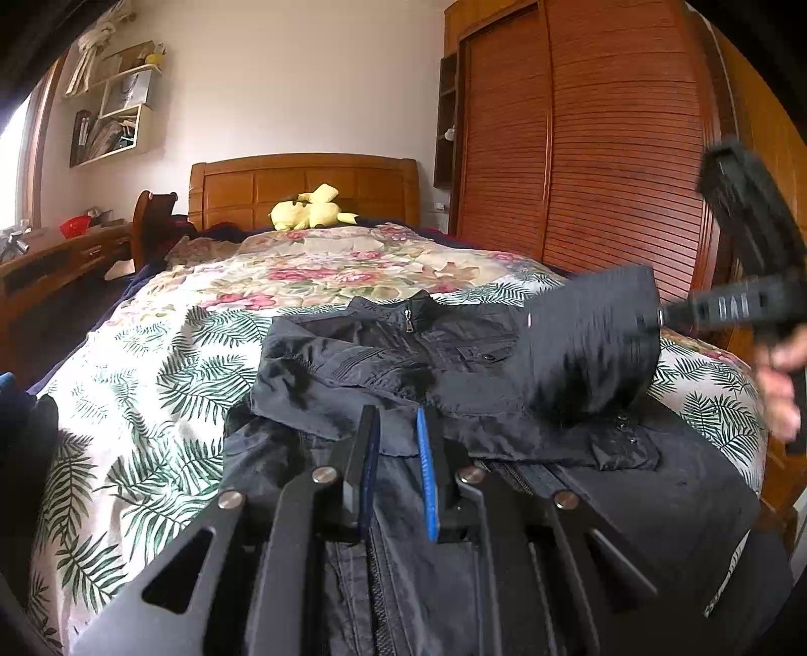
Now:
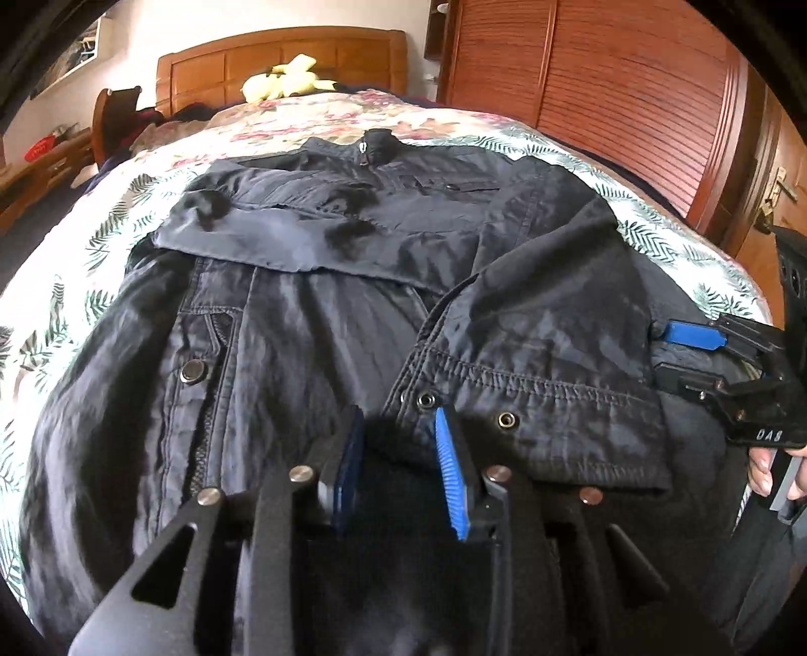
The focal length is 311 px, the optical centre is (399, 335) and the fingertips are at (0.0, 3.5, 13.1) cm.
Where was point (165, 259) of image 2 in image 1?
[274, 432]
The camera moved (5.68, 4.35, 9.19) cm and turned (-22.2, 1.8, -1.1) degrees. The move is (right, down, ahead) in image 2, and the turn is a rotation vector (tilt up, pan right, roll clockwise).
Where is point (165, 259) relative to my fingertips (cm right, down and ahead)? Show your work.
In image 1: (274, 432)
Lens distortion: too large to triangulate
Estimated depth ≈ 19.2 cm
Right of the camera ≈ -18.9 cm
Down from the camera ≈ -6.1 cm
From the fingertips = (right, down, depth) - fingertips = (-18.9, -6.1, 19.2) - (0.0, 3.5, 13.1) = (-18.9, -9.6, 6.1) cm
Between the fingers? no
